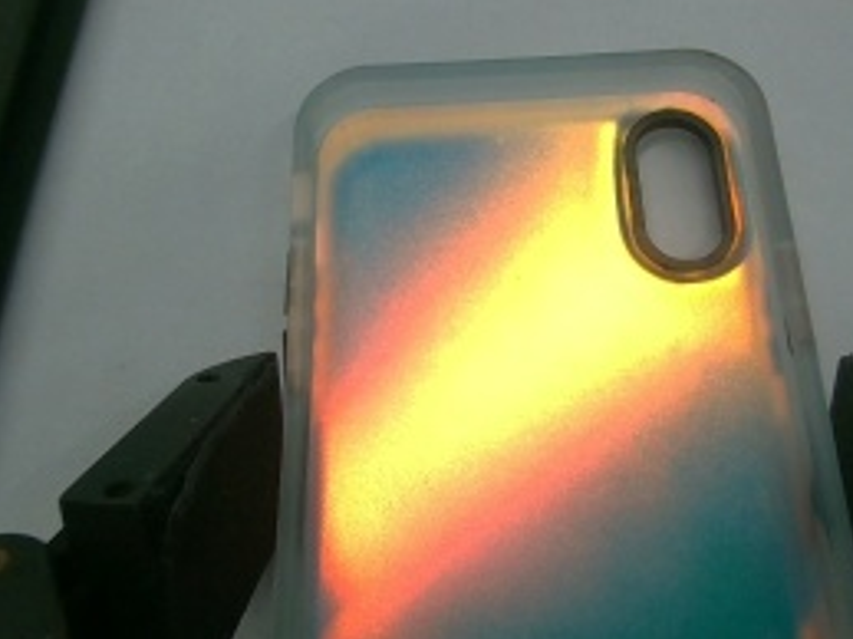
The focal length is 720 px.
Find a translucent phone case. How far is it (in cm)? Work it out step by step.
Position in the image: (571, 607)
Edge pixels: (287, 422), (823, 415)
Size in the image = sqrt((823 - 287)**2 + (422 - 415)**2) = 536 px
Physical size ~ 6.6 cm
Distance = focal length * physical size / size in the image = 720 * 6.6 / 536 = 8.9 cm
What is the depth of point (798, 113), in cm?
12.7
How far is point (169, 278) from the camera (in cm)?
11.5
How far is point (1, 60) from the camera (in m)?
0.119
